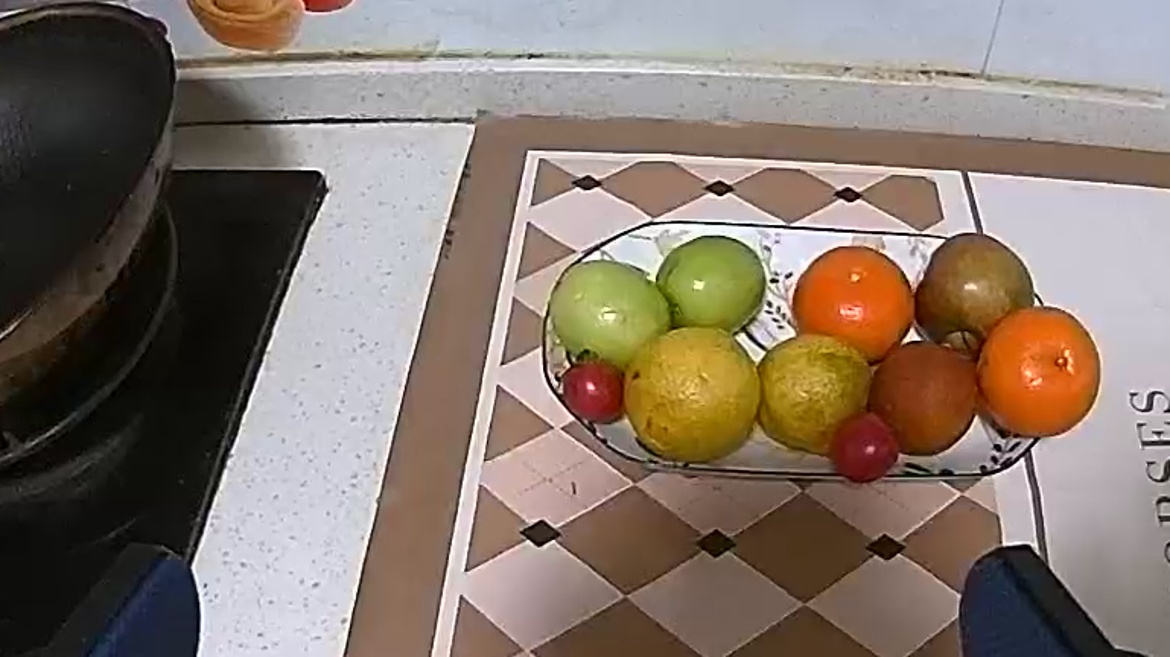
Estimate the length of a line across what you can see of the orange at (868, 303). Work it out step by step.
True size ≈ 6.2 cm
Edges: (801, 275), (912, 321)
Size in the image = √((912 − 801)² + (321 − 275)²) = 120 px
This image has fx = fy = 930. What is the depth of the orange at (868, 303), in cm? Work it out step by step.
Distance = focal length × true size ÷ size in the image = 930 × 6.2 ÷ 120 = 48.0 cm
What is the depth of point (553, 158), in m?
0.604
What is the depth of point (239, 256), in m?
0.556
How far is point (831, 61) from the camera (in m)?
0.585
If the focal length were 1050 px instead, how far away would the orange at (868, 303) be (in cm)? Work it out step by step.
Distance = focal length × true size ÷ size in the image = 1050 × 6.2 ÷ 120 = 54.2 cm
